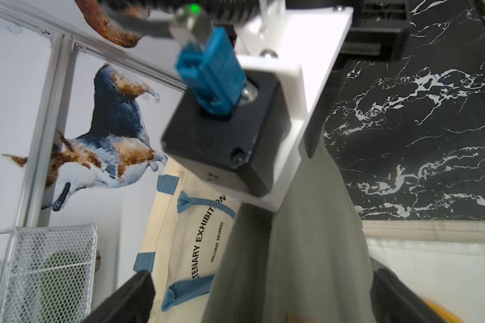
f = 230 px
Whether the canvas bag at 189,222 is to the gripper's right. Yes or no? no
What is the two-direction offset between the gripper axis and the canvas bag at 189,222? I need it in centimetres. It's 13.6 centimetres left and 21.3 centimetres down in the gripper's frame.
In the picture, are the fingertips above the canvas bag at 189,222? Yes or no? No.
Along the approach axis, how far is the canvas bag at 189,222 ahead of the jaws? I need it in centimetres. 26.1 centimetres in the pointing direction.
